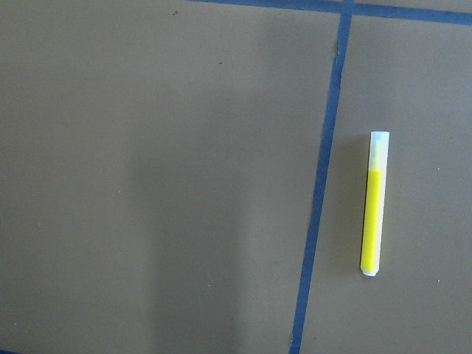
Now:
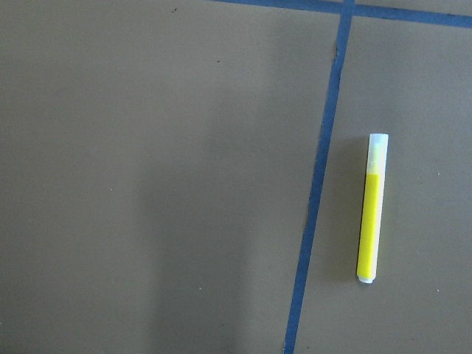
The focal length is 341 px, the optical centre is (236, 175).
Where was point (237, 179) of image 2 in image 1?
[242, 179]
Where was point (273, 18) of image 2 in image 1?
[274, 18]
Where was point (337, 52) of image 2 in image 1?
[337, 51]
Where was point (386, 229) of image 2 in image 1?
[388, 224]
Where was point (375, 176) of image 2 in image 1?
[377, 173]
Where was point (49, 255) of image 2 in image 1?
[60, 257]
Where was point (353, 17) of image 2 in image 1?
[353, 16]
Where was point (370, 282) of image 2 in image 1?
[374, 275]
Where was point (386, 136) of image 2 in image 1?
[387, 133]
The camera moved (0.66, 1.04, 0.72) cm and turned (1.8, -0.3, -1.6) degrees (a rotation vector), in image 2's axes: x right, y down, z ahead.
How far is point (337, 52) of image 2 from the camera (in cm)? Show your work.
Same point in image 1: (337, 51)
Lens distortion: small
With the camera's turn undone = (337, 51) rotated by (-1.8, 0.3, 1.6) degrees = (341, 66)
Shift in y = 66 - 52 = 14 px
Pixels from centre = 66 - 175 = -109 px
Depth = (focal length * move down - pixels from centre * move ahead) / shift = (341 * 1.04 - (-109) * 0.72) / 14 = (354.64 - (-78.48)) / 14 = 433.12 / 14 = 30.9 cm
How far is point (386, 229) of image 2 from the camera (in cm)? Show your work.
Same point in image 1: (388, 224)
Lens distortion: small
With the camera's turn undone = (388, 224) rotated by (-1.8, 0.3, 1.6) degrees = (389, 239)
Shift in y = 239 - 229 = 10 px
Pixels from centre = 239 - 175 = 64 px
Depth = (focal length * move down - pixels from centre * move ahead) / shift = (341 * 1.04 - 64 * 0.72) / 10 = (354.64 - 46.08) / 10 = 308.56 / 10 = 30.9 cm
